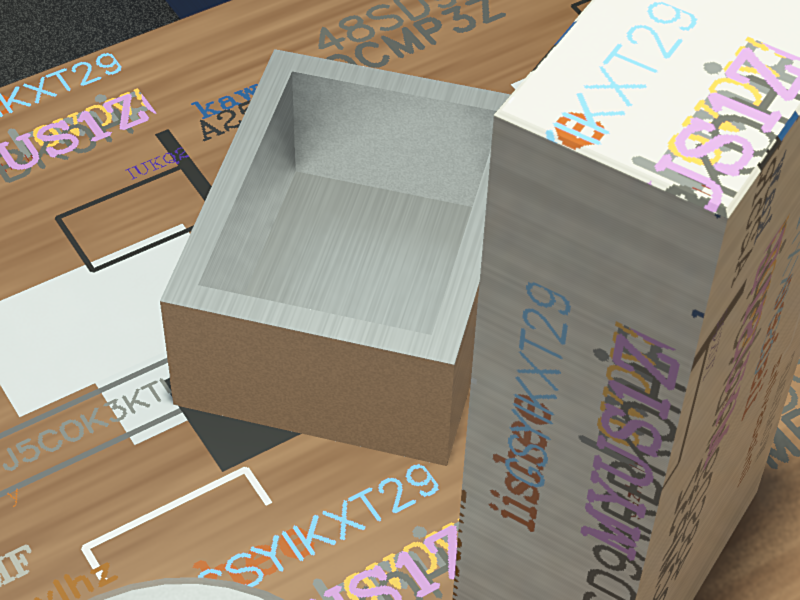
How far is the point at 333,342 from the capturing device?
0.404 metres

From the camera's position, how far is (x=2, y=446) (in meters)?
0.430

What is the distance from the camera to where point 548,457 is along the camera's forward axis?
1.018 feet

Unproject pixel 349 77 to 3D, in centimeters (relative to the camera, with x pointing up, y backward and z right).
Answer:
(5.8, -45.9, -1.3)

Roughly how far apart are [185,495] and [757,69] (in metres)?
0.207

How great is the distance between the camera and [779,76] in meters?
0.264

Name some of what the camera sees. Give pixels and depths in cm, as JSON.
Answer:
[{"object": "tray", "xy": [342, 239], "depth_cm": 47.3}]

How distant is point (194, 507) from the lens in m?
0.420

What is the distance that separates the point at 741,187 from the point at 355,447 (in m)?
0.200

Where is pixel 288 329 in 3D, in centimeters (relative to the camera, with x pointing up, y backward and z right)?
(-0.7, -40.4, -2.6)

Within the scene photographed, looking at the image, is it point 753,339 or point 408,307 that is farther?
point 408,307

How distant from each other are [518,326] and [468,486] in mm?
53

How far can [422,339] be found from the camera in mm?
403

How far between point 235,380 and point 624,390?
0.159 m

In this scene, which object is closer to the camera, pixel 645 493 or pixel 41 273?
pixel 645 493

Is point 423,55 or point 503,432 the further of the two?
point 423,55

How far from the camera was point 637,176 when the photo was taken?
25.0cm

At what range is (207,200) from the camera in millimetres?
430
